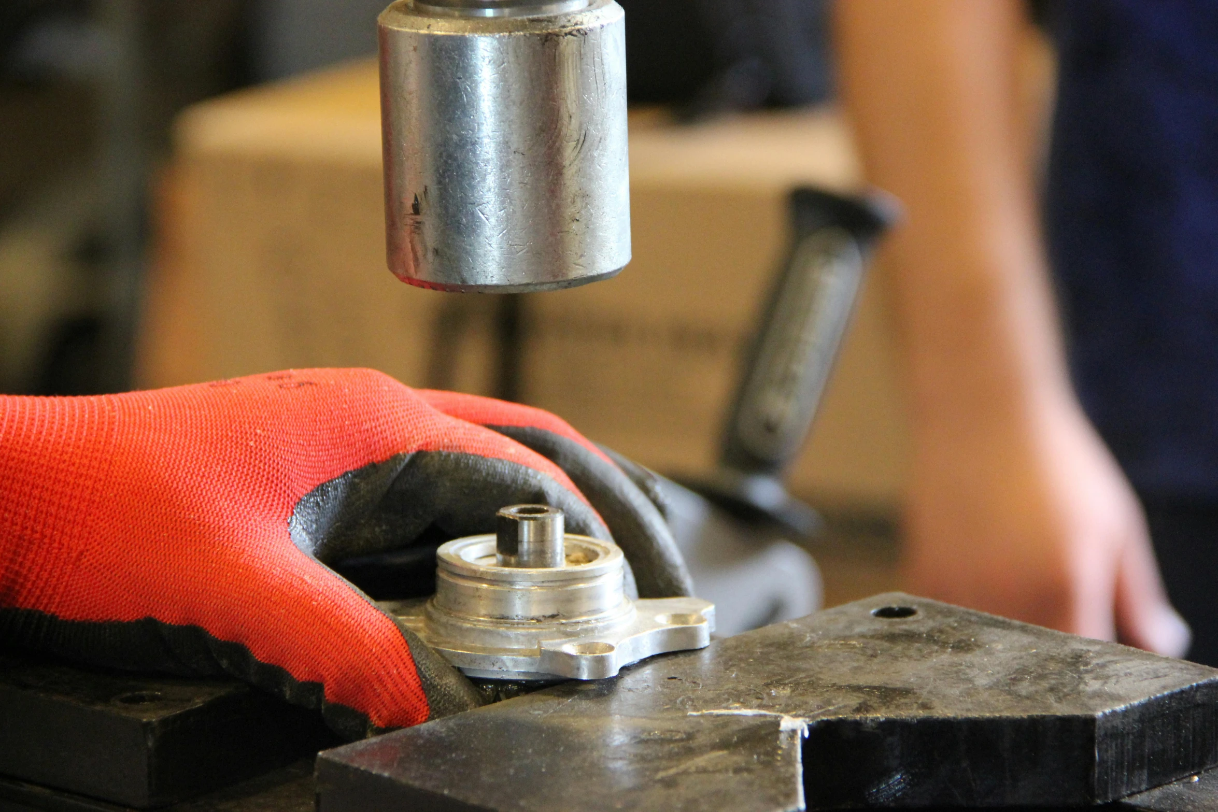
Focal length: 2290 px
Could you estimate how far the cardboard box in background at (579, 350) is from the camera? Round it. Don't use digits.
one hundred thirty-one centimetres

